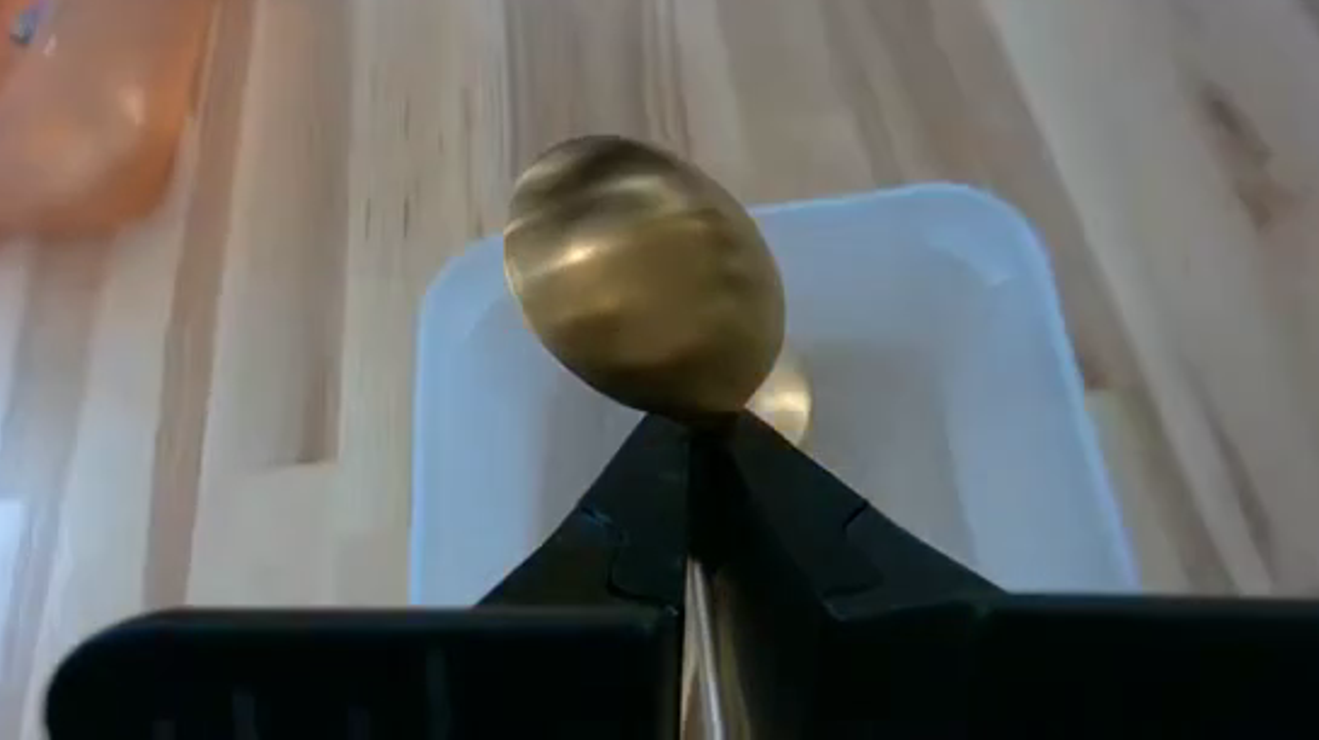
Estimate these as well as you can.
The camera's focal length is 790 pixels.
> How wide is the gold spoon at x=644, y=279, so I know how far to open the claw?
A. 20 millimetres
B. 33 millimetres
C. 12 millimetres
B
> the depth at the gold spoon at x=644, y=279?
A. 86 millimetres
B. 164 millimetres
C. 599 millimetres
D. 313 millimetres
A
